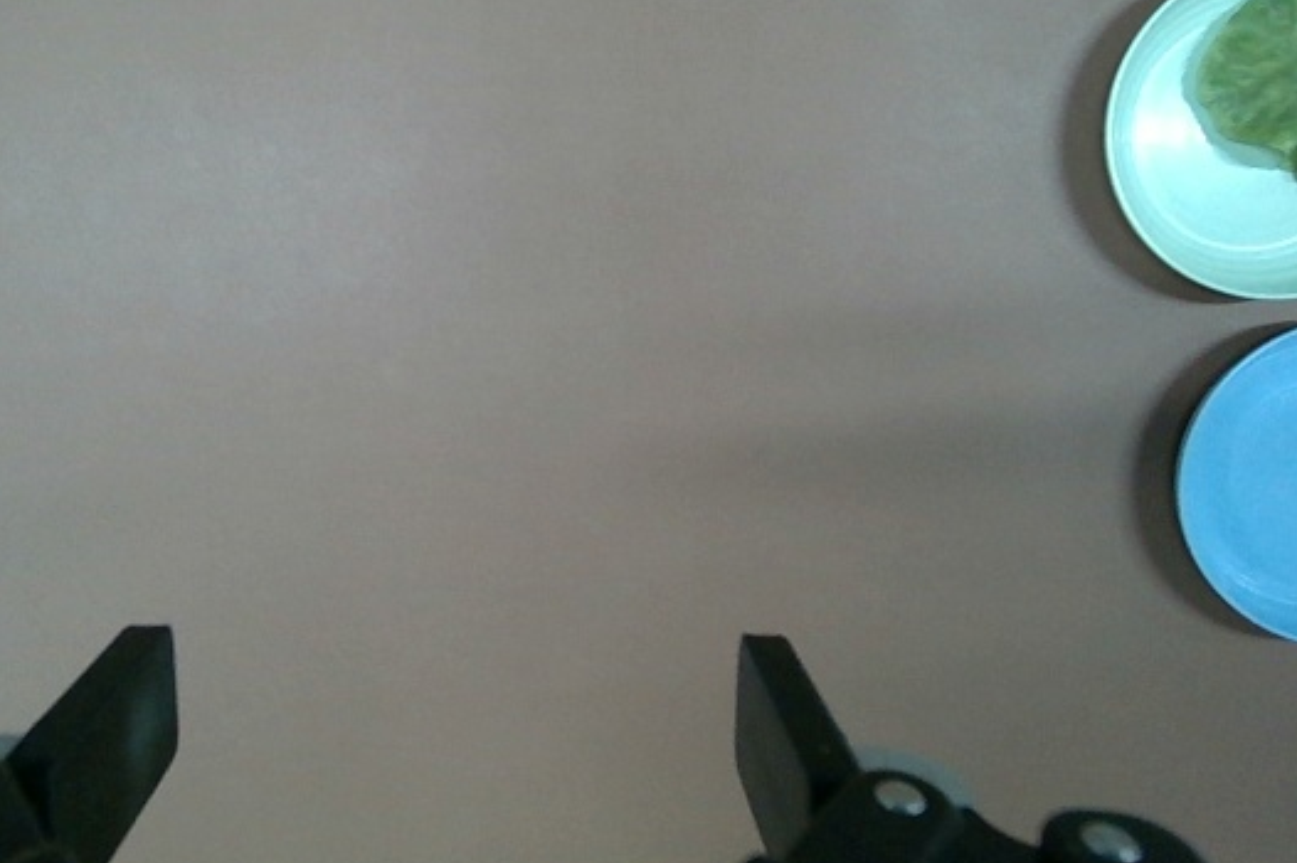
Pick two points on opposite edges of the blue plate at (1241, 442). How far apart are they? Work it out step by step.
Real span: about 14.8 cm
Opposite edges: (1239, 363), (1239, 610)
Apparent span = 610 - 363 = 247 px
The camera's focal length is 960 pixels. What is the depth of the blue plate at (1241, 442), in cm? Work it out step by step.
Depth = focal length * real span / apparent span = 960 * 14.8 / 247 = 57.5 cm
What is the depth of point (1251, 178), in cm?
56.7
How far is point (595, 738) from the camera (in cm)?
60.9
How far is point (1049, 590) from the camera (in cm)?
59.0
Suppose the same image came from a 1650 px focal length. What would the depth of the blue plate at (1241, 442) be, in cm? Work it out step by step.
Depth = focal length * real span / apparent span = 1650 * 14.8 / 247 = 98.9 cm
